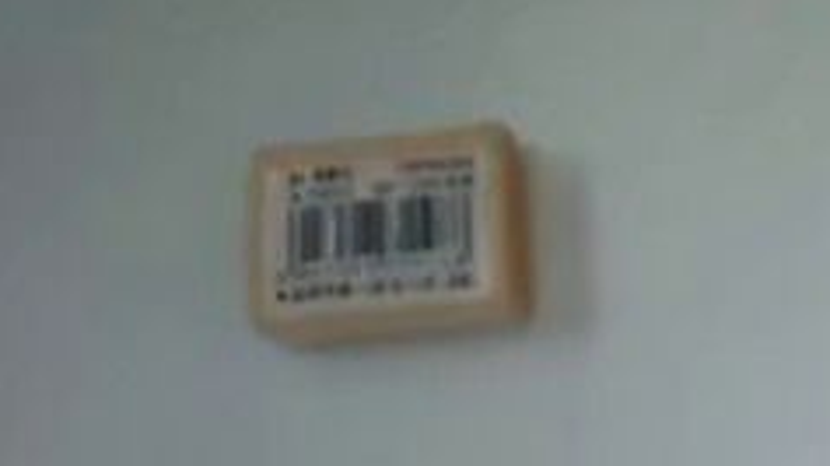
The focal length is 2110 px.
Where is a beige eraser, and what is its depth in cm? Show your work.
Pixel: (376, 236)
Endpoints: (250, 251), (528, 221)
Size in the image = sqrt((528 - 250)**2 + (251 - 221)**2) = 280 px
Real size ~ 3.2 cm
Distance = focal length * real size / size in the image = 2110 * 3.2 / 280 = 24.1 cm
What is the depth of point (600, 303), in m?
0.248
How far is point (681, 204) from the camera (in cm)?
24.9
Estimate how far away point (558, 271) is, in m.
0.250
